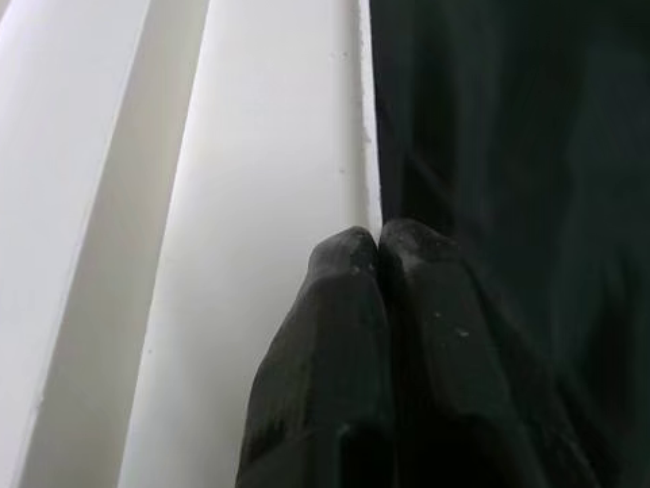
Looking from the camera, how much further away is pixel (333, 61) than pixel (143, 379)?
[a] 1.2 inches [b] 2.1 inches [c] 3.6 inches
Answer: [a]
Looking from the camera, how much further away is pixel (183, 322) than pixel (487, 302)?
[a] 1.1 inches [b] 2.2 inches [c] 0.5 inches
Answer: [b]
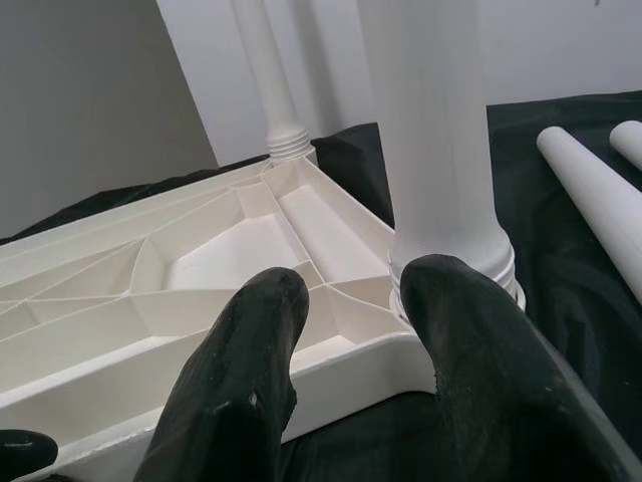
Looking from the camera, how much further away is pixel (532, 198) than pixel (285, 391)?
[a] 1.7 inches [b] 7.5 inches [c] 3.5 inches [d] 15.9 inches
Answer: [b]
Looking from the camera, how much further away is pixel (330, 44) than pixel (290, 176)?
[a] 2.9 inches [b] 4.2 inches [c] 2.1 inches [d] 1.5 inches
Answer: [a]
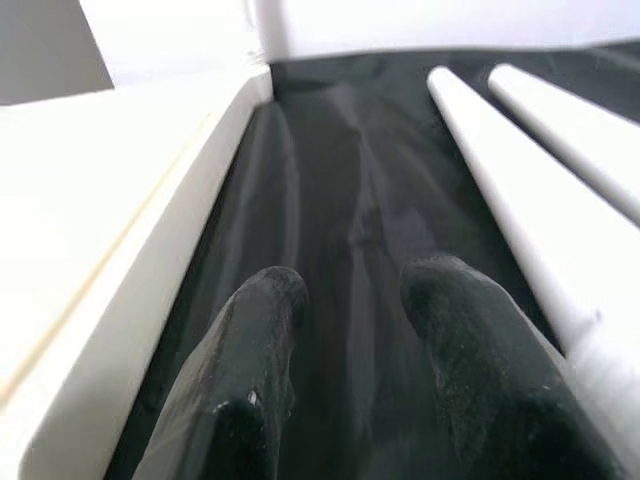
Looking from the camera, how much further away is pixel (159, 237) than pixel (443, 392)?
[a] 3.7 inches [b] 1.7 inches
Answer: [a]
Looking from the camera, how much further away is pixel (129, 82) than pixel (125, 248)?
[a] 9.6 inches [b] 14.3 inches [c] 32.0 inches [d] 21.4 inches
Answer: [b]
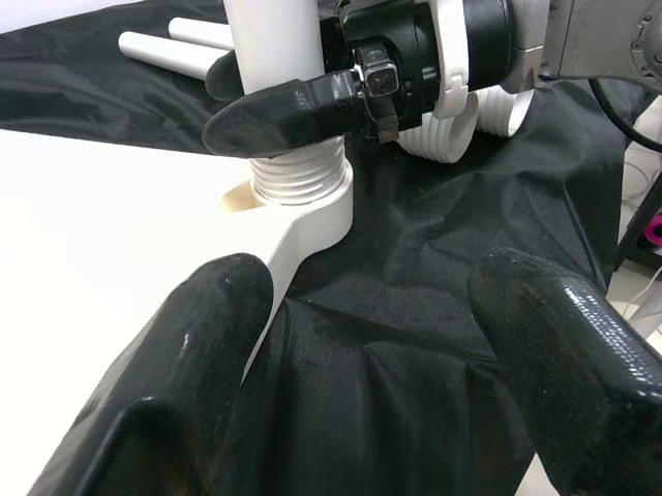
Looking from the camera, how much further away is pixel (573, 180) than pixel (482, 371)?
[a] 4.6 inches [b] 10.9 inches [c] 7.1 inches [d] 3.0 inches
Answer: [d]
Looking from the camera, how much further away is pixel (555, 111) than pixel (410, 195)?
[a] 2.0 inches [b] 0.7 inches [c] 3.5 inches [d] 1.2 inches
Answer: [a]
